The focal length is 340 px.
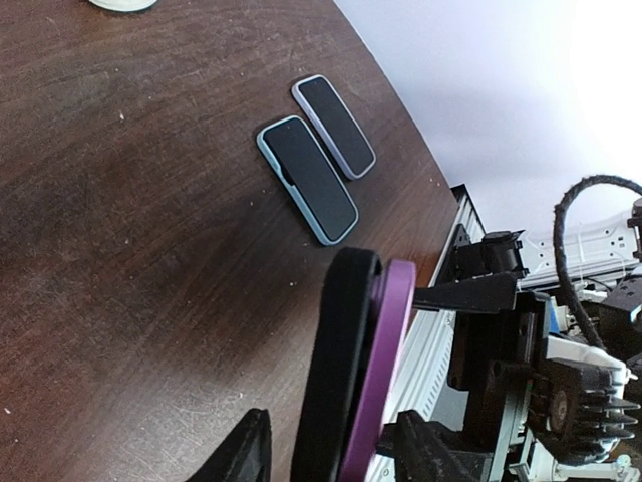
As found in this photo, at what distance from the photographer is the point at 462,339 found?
0.654ft

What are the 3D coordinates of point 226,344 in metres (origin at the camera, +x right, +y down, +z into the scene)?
(-0.090, 0.080, 0.275)

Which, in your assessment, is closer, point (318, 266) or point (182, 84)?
point (182, 84)

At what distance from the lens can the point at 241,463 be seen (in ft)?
0.21

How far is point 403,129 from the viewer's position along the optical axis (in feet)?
1.96

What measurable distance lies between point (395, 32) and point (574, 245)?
53.3 cm

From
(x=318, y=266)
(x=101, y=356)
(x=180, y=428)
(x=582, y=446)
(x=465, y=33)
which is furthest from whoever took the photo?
(x=465, y=33)

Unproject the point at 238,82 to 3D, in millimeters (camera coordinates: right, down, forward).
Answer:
(-104, -191, 342)

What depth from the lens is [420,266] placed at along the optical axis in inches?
20.70

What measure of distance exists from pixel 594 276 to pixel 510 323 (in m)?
0.73

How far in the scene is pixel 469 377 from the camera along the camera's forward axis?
0.19 metres

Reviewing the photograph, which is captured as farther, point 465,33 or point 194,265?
point 465,33

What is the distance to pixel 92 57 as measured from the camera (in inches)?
8.79

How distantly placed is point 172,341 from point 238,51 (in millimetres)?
331

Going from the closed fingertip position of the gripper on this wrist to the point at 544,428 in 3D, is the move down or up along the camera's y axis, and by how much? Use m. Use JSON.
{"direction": "down", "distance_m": 0.019}

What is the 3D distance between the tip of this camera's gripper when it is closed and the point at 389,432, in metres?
0.10

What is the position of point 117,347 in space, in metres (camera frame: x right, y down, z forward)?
(-0.157, 0.071, 0.210)

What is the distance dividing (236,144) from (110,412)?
0.27 meters

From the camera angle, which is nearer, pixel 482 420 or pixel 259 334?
pixel 482 420

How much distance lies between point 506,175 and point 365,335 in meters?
0.74

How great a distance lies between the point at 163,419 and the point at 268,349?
0.12 metres

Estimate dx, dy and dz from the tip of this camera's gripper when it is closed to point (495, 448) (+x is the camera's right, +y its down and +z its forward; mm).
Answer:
(84, 48, 46)

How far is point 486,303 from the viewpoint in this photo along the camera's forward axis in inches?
6.11

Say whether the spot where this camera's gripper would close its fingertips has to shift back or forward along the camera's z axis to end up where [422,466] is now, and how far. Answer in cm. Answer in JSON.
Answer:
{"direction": "back", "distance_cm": 2.9}

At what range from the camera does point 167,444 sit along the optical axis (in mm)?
215

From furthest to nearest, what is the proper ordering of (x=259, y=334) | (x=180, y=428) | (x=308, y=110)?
(x=308, y=110) → (x=259, y=334) → (x=180, y=428)

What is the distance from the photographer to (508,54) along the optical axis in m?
0.52
